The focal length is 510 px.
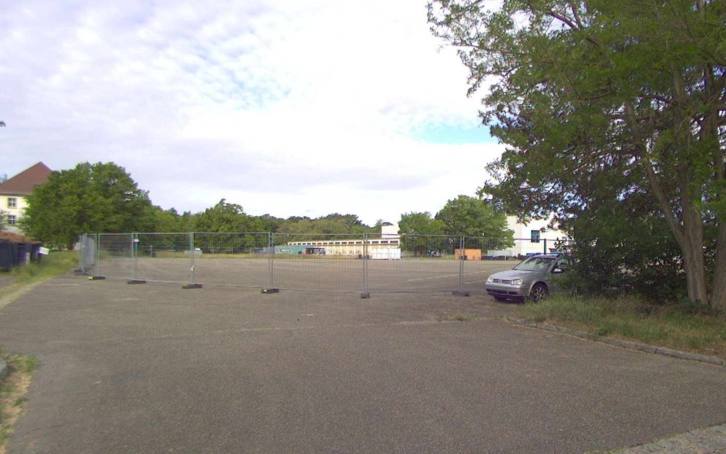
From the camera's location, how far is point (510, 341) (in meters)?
8.36

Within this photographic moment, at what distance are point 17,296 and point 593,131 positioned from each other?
1583 cm

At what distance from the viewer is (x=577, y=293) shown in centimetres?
1130

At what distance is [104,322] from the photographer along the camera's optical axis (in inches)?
390

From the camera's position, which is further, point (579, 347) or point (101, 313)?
point (101, 313)

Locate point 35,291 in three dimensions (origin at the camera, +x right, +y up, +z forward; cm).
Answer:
(-991, -191, 1580)

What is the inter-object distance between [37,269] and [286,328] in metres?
22.1

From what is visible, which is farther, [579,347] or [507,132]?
[507,132]

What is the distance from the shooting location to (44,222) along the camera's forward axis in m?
71.7

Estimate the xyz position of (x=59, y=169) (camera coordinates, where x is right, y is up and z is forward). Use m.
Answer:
(-40.39, 7.31, 69.85)

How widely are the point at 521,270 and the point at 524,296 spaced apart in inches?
82.1

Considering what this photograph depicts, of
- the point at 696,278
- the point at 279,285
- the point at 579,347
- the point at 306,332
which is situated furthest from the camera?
the point at 279,285

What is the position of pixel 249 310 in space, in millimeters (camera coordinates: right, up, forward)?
(-2635, -1888, 11922)

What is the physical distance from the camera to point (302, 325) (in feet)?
32.5

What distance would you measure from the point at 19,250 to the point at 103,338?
23.8m

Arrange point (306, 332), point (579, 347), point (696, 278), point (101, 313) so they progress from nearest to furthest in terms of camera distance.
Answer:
point (579, 347)
point (306, 332)
point (696, 278)
point (101, 313)

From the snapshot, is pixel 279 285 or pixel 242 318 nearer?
pixel 242 318

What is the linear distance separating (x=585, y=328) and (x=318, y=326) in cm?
507

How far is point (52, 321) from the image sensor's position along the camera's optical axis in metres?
10.0

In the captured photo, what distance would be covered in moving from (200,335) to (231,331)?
0.56m

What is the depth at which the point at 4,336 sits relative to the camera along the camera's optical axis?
8.44m

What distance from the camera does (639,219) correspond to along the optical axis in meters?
12.4

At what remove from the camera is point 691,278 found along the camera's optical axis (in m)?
10.1
